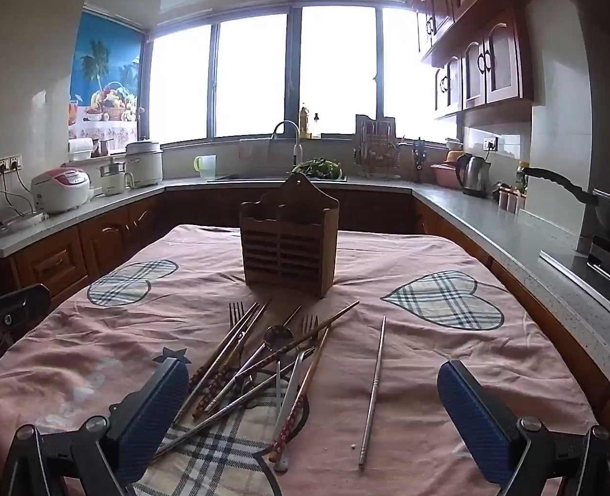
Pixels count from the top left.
- How much more depth does point (230, 208) have than point (413, 344)?
1) 68.1 centimeters
2) 118.5 centimeters
3) 206.1 centimeters
- 2) 118.5 centimeters
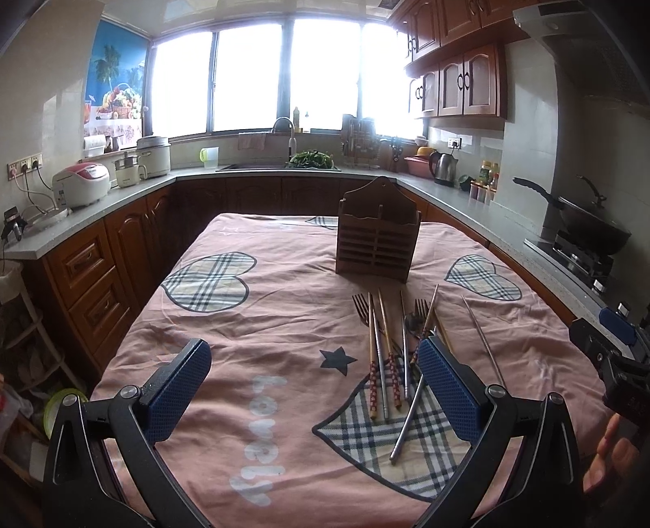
- How much more depth does point (190, 238) have than point (371, 406)?
1) 208.7 centimeters
2) 137.0 centimeters
3) 318.0 centimeters
- 2) 137.0 centimeters
